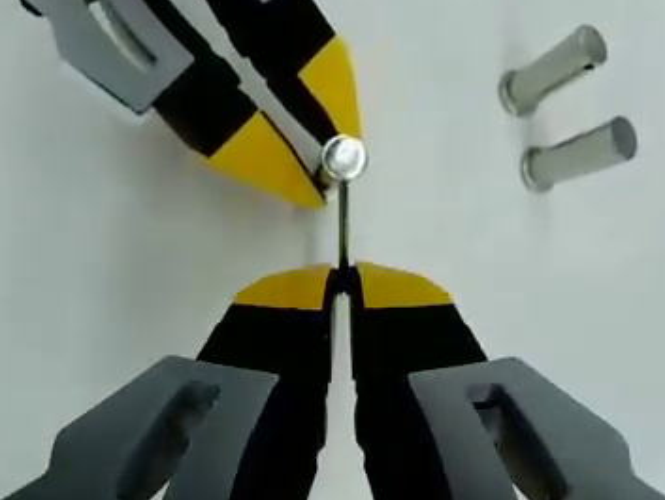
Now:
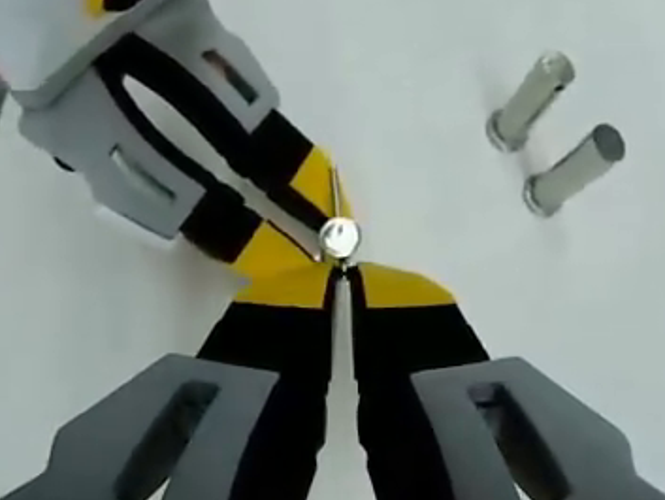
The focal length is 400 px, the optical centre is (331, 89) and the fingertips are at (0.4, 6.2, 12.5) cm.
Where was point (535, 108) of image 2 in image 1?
[556, 80]
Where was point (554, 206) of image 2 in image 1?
[548, 184]
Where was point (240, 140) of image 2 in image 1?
[249, 9]
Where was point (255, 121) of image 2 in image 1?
out of view
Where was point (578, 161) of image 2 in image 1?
[585, 146]
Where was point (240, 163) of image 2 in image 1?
[243, 38]
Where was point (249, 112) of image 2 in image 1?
out of view
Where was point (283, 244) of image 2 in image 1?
[276, 146]
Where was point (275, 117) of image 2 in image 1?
out of view
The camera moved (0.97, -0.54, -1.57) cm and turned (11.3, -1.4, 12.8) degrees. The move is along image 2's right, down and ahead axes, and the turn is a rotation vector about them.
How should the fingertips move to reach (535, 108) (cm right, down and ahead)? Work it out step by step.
Same point in image 1: (556, 80)
Lens distortion: too large to triangulate
Depth by eye ≈ 17.8 cm
Right of the camera ≈ 10.0 cm
Down from the camera ≈ 0.9 cm
Offset = (right, down, depth) - fingertips = (10.0, 0.9, 17.8) - (0.4, 6.2, 12.5) = (9.6, -5.3, 5.3) cm
Between the fingers? no
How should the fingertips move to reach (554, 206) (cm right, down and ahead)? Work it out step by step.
Same point in image 1: (548, 184)
Lens distortion: large, but it mostly cancels out here
Corrected for the turn = (548, 184) rotated by (-11.3, 1.4, -12.8) degrees = (600, 217)
Parallax in x = 600 - 554 = 46 px
Pixels from centre = 600 - 331 = 269 px
Depth = (focal length · move right - pixels from centre · move ahead) / parallax = (400 · 0.97 - 269 · (-1.57)) / 46 = (388 - (-422.33)) / 46 = 810.33 / 46 = 17.6 cm
Right of the camera ≈ 11.4 cm
Down from the camera ≈ 6.0 cm
Offset = (right, down, depth) - fingertips = (11.4, 6.0, 17.6) - (0.4, 6.2, 12.5) = (11.0, -0.2, 5.1) cm
Between the fingers? no
